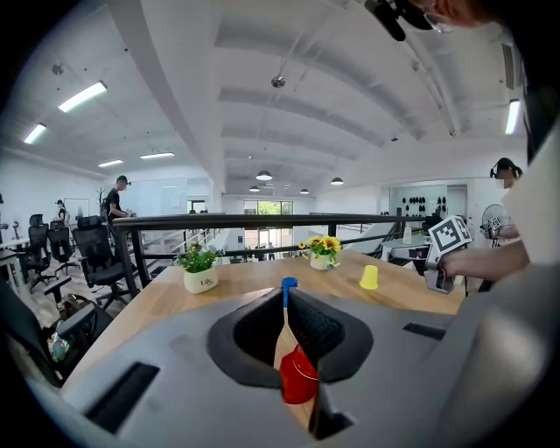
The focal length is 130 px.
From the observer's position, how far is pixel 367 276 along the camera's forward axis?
17.36 inches

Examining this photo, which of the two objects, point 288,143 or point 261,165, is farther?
point 261,165

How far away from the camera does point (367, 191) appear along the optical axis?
5.11 m

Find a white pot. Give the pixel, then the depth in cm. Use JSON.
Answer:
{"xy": [200, 280], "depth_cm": 39.9}

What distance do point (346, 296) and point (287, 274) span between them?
0.890 ft

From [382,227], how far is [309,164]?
3782mm

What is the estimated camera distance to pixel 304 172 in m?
6.06

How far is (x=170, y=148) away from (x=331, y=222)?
4941 mm

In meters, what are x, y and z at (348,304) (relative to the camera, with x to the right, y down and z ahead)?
(0.038, 0.047, 0.066)

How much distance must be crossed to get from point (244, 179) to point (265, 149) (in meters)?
2.11

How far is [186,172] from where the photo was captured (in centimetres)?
398.0

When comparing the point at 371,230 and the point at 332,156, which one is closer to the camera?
the point at 371,230

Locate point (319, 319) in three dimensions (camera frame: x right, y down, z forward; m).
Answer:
(0.021, 0.054, 0.064)

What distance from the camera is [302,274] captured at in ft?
1.91

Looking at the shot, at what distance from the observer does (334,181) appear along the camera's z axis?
4.99m

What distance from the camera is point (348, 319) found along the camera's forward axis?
0.05 meters

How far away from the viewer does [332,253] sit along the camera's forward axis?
586 millimetres

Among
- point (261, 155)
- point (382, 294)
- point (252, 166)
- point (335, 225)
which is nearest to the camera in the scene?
point (382, 294)
